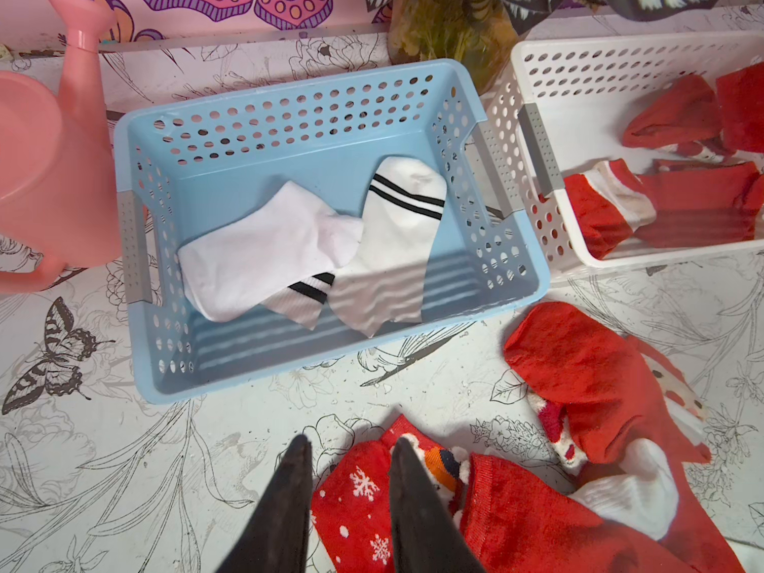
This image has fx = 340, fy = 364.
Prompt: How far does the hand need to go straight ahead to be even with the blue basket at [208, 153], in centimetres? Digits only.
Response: 27.2

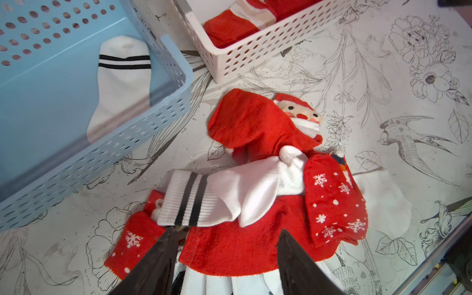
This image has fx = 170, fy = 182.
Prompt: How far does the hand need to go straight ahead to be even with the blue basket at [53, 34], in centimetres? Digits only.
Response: 22.1

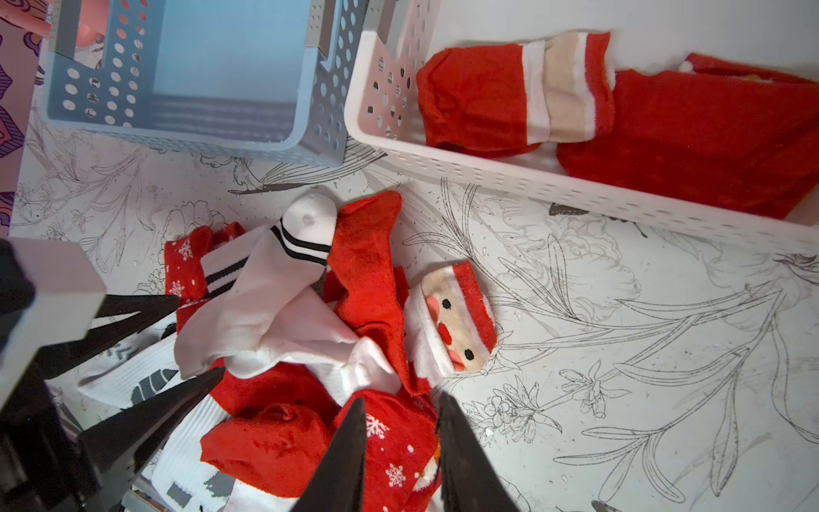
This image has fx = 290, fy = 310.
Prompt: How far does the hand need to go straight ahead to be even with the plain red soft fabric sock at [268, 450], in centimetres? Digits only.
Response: 6.1

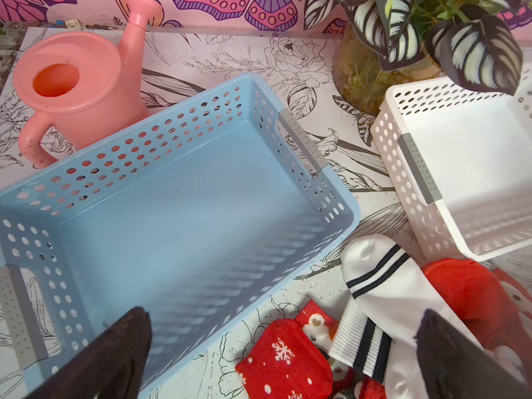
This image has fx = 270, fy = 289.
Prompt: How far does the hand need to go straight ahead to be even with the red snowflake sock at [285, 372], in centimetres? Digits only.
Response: 9.0

